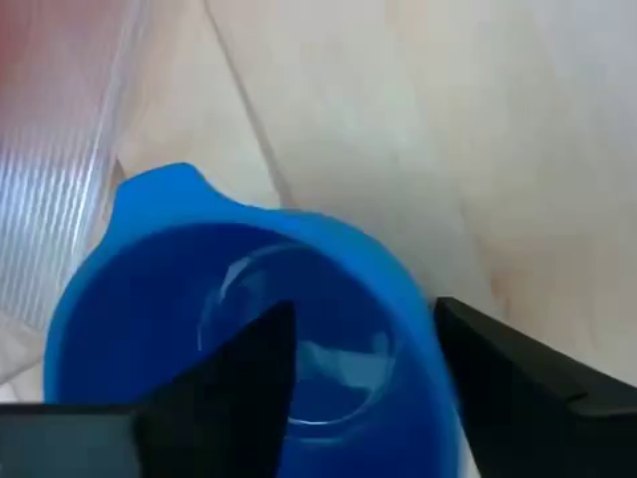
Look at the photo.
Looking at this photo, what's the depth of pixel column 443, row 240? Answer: ~10.7 cm
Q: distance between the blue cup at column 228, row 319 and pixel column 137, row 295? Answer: ~2.8 cm
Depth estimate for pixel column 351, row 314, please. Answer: ~11.4 cm
